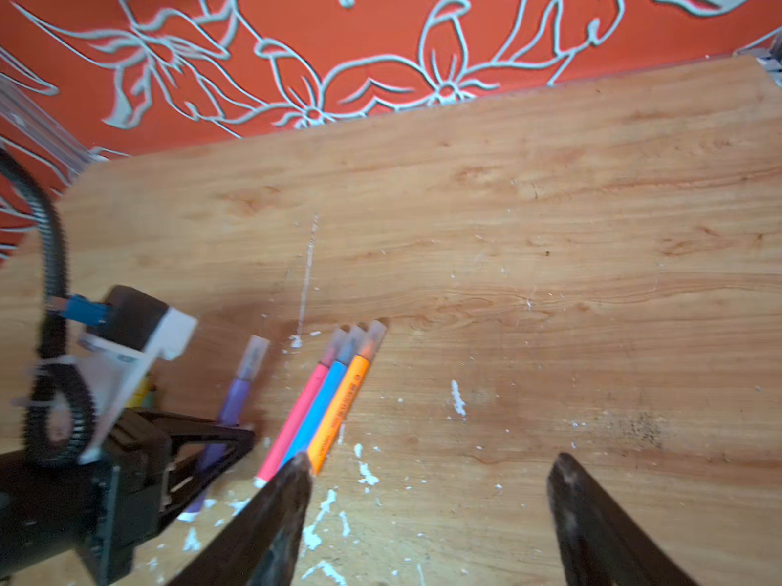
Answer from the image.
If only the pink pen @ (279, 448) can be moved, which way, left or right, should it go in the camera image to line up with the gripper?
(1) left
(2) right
2
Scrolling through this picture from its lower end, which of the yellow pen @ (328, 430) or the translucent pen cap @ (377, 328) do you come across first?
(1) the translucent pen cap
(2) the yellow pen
2
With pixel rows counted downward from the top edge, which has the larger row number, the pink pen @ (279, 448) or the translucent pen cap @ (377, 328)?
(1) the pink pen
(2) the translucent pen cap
1
